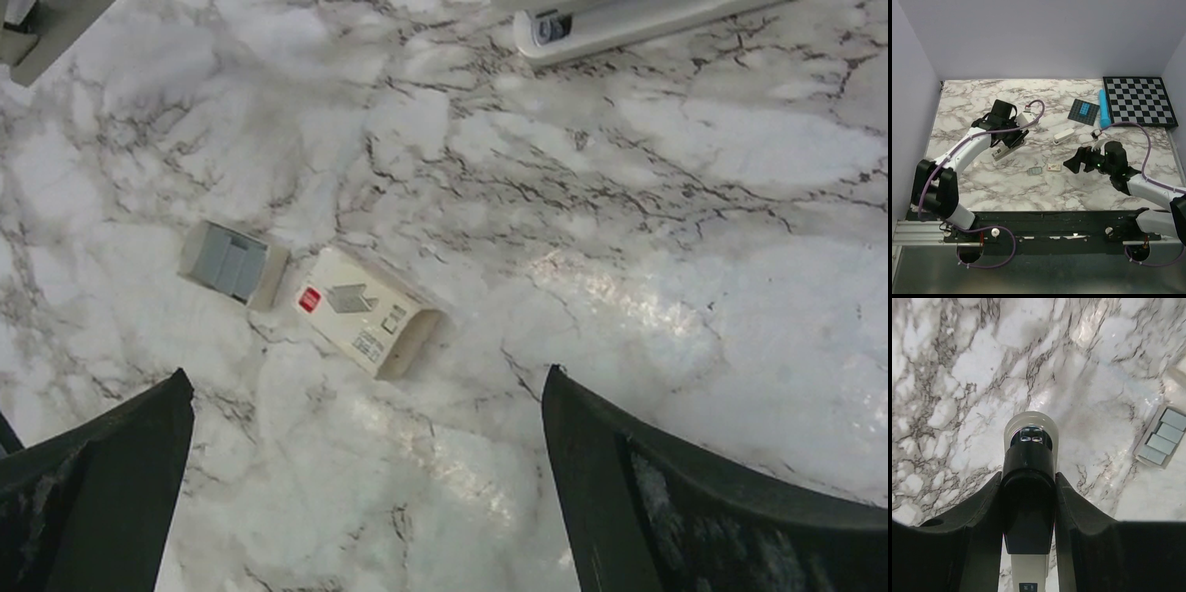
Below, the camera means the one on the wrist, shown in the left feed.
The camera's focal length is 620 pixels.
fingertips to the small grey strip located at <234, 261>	0.151 metres
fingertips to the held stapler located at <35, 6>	0.258 metres
